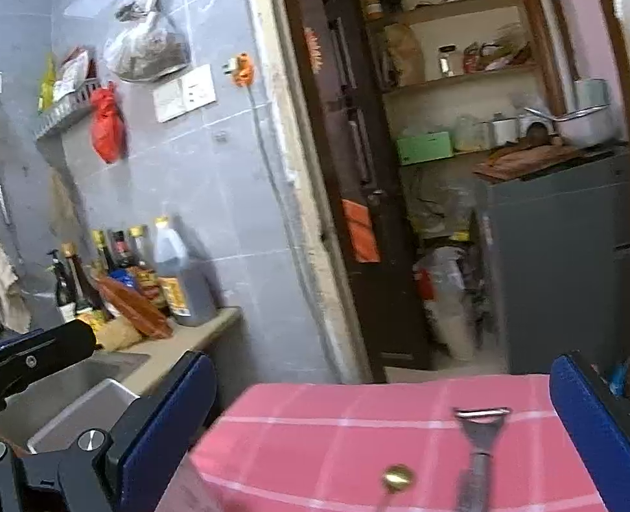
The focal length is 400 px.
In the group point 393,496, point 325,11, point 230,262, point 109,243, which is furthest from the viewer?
point 325,11

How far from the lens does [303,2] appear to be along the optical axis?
141.1cm

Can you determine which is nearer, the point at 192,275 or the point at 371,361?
the point at 192,275

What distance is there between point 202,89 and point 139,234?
15.72 inches

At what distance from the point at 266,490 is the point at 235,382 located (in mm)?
684

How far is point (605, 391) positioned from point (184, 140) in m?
0.906

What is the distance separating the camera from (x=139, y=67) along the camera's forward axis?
0.740 m

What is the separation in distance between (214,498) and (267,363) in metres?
0.634

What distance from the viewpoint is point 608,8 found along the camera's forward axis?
19.98 inches

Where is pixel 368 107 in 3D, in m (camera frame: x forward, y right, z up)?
(1.475, 0.197, 0.577)

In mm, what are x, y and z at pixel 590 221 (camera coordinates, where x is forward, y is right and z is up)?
(902, 745, 89)

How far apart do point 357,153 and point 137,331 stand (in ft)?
3.479

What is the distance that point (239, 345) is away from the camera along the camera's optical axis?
3.200 feet

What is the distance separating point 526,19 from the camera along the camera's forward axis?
147.7 cm

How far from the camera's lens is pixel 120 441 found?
0.073 metres

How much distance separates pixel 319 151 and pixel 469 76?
1.292 meters

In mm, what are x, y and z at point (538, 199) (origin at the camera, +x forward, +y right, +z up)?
(932, 588, 148)

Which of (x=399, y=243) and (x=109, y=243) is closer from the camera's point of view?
(x=109, y=243)

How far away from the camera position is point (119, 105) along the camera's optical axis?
893 mm

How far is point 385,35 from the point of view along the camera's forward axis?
1.729m

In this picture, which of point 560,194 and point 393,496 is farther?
point 560,194

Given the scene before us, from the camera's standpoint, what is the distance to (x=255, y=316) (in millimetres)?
925

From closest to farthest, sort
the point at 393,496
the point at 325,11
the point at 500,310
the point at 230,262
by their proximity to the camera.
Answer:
the point at 393,496
the point at 230,262
the point at 500,310
the point at 325,11
